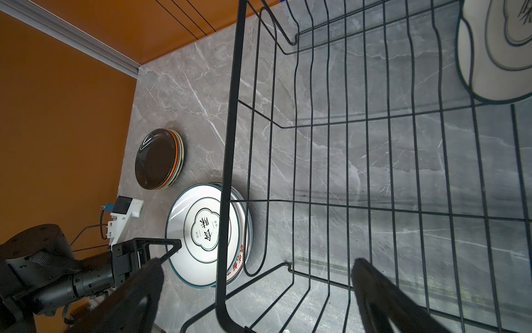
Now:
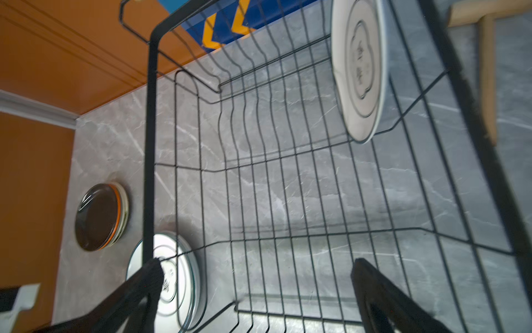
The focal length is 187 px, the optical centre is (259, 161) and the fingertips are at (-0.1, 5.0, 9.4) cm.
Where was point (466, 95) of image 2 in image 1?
out of view
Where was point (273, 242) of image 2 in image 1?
[345, 210]
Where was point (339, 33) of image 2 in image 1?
out of view
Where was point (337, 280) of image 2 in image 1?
[426, 266]
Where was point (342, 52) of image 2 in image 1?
out of view
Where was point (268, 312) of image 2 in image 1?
[330, 280]
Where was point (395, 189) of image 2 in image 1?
[527, 174]
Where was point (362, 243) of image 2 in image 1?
[463, 231]
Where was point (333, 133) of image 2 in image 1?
[443, 97]
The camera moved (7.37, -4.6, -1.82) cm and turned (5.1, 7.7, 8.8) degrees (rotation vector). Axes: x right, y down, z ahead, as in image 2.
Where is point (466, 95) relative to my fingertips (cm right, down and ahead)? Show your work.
Match in image 1: out of view, so can't triangulate
Estimated depth ≈ 12.4 cm
Right of the camera ≈ 13.8 cm
Down from the camera ≈ -4.1 cm
Offset = (right, down, depth) - fingertips = (13.8, -4.1, 12.4) - (-0.1, 5.0, 9.4) = (13.9, -9.1, 3.0) cm
Would the fingertips close on that exact spot? no
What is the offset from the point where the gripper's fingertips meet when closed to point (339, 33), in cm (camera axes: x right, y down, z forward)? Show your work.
Match in image 1: out of view, so can't triangulate
Estimated depth ≈ 23.1 cm
Right of the camera ≈ 9.9 cm
Down from the camera ≈ -14.8 cm
Offset = (right, down, depth) - fingertips = (9.9, -14.8, 23.1) - (-0.1, 5.0, 9.4) = (10.0, -19.8, 13.7) cm
Would the fingertips close on that exact spot? no
